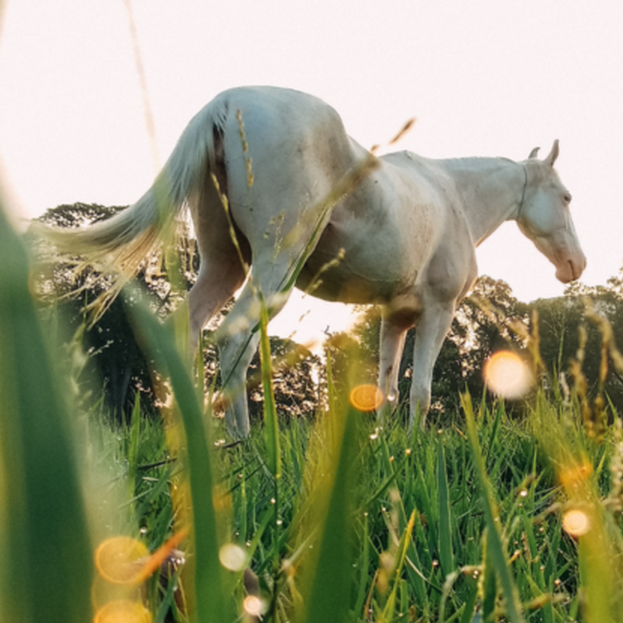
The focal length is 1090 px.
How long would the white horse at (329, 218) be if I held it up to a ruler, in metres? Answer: 2.150 m.
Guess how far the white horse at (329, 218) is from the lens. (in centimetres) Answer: 430.5 cm.
